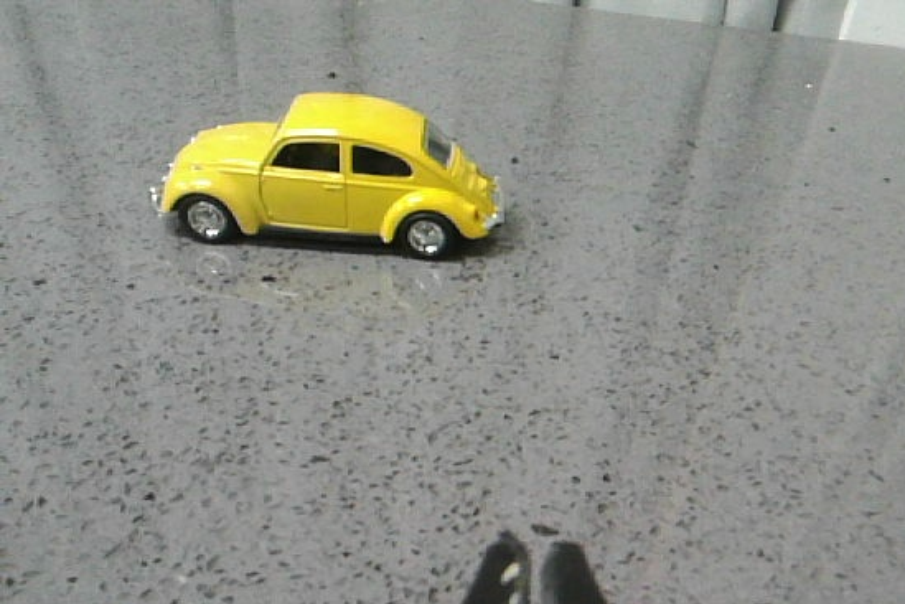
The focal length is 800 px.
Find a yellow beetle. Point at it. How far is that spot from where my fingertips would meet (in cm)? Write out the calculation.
Where the fingertips would meet: pixel (538, 598), depth ≈ 11.7 cm
Yellow beetle: pixel (353, 164), depth ≈ 25.2 cm
Forward = object depth - fingertip depth = 25.2 - 11.7 = 13.5 cm
Right of the fingertips ≈ -5.7 cm
Down from the fingertips ≈ -9.8 cm
Distance = √(forward² + right² + down²) = √(13.5² + (-5.7)² + (-9.8)²) = 17.6 cm
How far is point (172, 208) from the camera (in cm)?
25.7
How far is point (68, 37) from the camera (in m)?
0.392
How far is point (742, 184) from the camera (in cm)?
35.0
